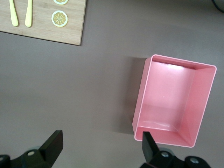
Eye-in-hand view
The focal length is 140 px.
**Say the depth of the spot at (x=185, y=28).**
about 55.0 cm

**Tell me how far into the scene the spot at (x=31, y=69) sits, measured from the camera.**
about 55.0 cm

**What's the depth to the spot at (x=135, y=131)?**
about 51.0 cm

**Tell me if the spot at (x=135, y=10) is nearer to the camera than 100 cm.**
yes

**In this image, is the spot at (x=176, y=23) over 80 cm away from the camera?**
no

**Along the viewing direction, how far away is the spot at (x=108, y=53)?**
about 55.4 cm

